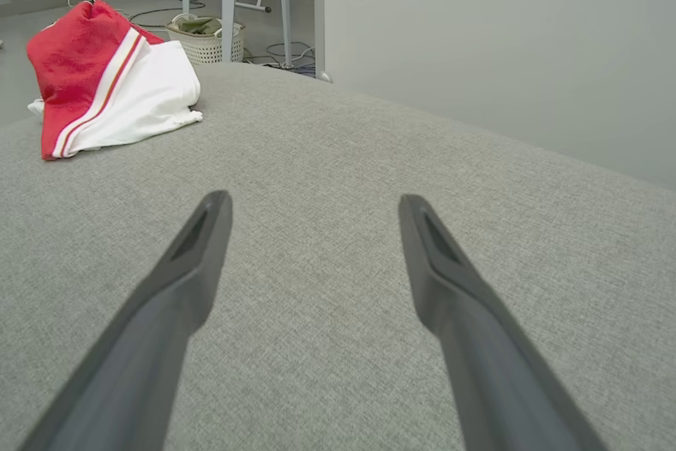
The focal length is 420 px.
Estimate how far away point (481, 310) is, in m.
0.071
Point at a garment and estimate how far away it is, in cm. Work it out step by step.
Position in the image: (104, 81)
Opposite edges: (40, 89), (185, 53)
Size in the image = √((185 - 40)² + (89 - 53)²) = 149 px
True size ≈ 14.4 cm
Distance from the camera = focal length × true size / size in the image = 420 × 14.4 / 149 = 40.6 cm
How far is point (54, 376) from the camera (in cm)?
20.8
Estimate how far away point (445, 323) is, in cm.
7.7
